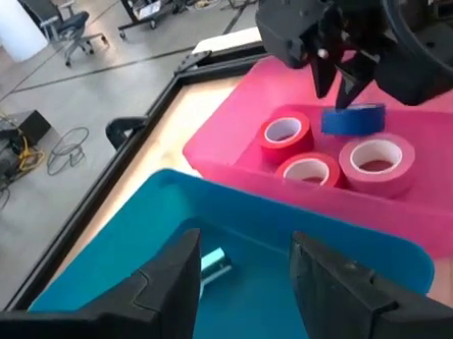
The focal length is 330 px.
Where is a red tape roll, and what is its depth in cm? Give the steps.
Pixel: (292, 123)
Edge pixels: (261, 146), (310, 127)
Apparent size = √((310 − 261)² + (146 − 127)²) = 53 px
True size ≈ 5.6 cm
Distance = focal length × true size ÷ apparent size = 330 × 5.6 ÷ 53 = 34.9 cm
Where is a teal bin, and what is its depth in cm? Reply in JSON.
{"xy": [249, 331], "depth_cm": 25.8}
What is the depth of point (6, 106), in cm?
430.5
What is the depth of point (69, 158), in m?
2.658
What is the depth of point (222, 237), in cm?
33.0
